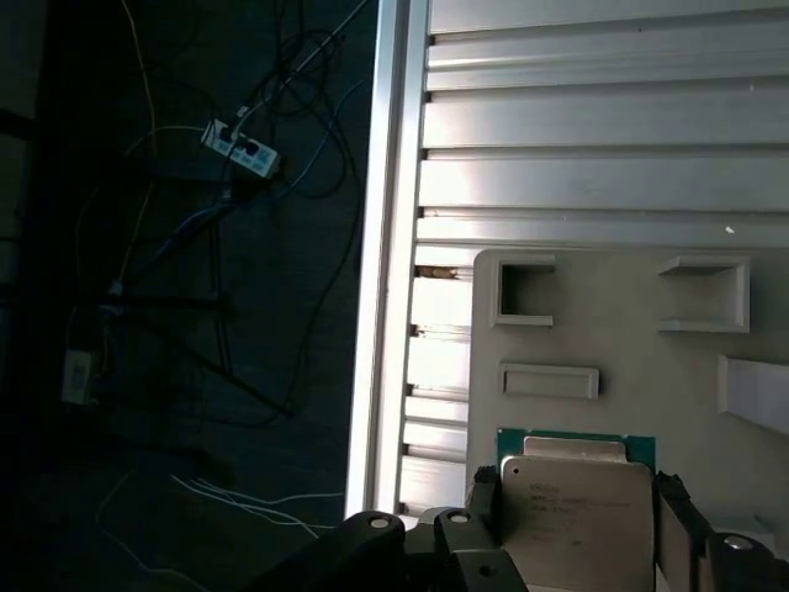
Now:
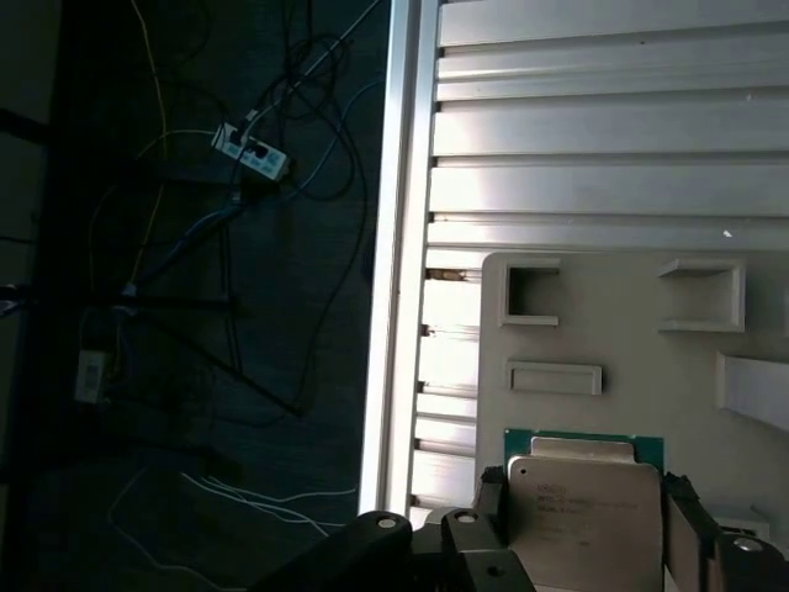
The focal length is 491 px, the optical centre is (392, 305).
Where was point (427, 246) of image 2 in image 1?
[416, 242]
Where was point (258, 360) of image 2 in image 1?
[248, 360]
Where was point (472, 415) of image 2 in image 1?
[463, 418]
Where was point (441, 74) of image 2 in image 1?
[432, 63]
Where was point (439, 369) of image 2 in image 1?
[428, 371]
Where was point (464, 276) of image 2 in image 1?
[455, 274]
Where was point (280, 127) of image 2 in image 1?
[271, 124]
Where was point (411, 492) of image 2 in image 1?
[399, 500]
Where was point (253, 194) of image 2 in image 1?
[244, 191]
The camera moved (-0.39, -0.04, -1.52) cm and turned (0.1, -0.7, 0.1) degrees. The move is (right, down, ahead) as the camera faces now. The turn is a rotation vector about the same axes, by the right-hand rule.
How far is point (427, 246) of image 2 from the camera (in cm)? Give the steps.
In image 1: (416, 242)
Lens distortion: small
With the camera's turn undone = (416, 242) rotated by (-0.1, 0.7, -0.1) degrees = (422, 243)
Shift in x = 422 - 427 = -5 px, too small to triangulate
Depth by eye: about 33.9 cm
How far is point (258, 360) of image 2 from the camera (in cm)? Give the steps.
In image 1: (248, 360)
Lens distortion: small
With the camera's turn undone = (248, 360) rotated by (-0.1, 0.7, -0.1) degrees = (255, 361)
Shift in x = 255 - 258 = -3 px, too small to triangulate
Depth by eye: about 136.2 cm
